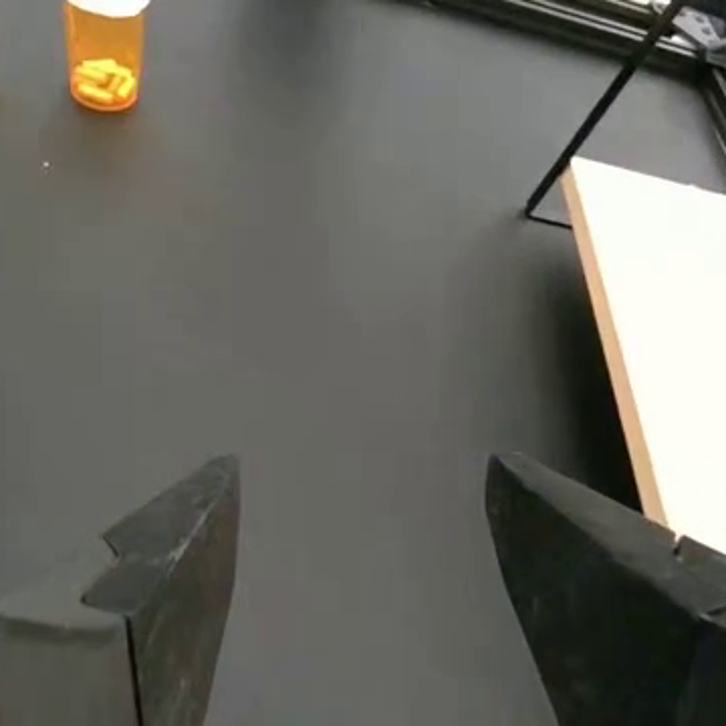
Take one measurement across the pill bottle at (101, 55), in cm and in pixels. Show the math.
Real size ~ 3.9 cm
Edge pixels: (67, 55), (142, 55)
Size in the image = 142 - 67 = 75 px
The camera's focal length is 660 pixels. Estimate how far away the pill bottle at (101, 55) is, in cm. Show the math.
Depth = focal length * real size / size in the image = 660 * 3.9 / 75 = 34.3 cm
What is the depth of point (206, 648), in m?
0.082
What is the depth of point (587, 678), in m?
0.076
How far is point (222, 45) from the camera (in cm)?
42.4
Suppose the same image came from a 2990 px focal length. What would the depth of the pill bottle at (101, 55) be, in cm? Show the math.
Depth = focal length * real size / size in the image = 2990 * 3.9 / 75 = 155.5 cm
